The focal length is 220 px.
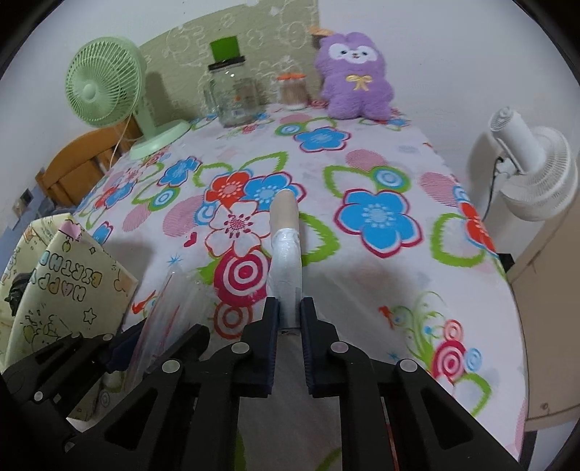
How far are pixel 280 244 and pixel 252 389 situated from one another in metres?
0.087

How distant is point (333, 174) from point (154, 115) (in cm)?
58.7

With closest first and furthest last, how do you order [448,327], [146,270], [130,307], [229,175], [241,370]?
[241,370] < [448,327] < [130,307] < [146,270] < [229,175]

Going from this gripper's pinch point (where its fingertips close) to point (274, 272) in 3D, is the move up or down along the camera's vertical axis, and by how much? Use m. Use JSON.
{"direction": "up", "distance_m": 0.022}

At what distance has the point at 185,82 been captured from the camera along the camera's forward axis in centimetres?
41.0

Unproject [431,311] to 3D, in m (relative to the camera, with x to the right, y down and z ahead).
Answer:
(0.101, 0.044, 0.129)

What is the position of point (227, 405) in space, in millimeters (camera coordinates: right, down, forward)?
(-18, 46, 52)

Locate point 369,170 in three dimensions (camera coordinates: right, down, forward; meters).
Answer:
(0.093, -0.089, 0.233)

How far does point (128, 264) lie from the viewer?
196 millimetres

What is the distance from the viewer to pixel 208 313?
0.152 meters

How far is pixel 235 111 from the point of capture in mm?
352

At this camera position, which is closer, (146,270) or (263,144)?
(146,270)

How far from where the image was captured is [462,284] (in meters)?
0.135

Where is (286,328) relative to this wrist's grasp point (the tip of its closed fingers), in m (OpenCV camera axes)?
(-0.002, 0.006, -0.014)

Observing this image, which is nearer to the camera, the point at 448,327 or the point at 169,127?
the point at 448,327

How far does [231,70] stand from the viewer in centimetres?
29.5

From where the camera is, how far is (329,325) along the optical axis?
0.313 feet

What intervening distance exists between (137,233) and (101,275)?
0.111m

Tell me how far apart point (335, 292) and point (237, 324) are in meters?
0.071

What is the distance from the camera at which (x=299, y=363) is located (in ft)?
0.407

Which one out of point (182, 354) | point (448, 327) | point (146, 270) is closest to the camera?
point (182, 354)

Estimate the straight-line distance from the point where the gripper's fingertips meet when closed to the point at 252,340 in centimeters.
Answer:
4.5

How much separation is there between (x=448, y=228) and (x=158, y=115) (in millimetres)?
709

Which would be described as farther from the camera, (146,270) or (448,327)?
(146,270)

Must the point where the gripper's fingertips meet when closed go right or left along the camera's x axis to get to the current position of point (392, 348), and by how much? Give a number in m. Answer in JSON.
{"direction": "right", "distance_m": 0.065}

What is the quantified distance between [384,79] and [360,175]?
0.255 m

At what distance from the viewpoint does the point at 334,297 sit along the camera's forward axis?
0.488 feet
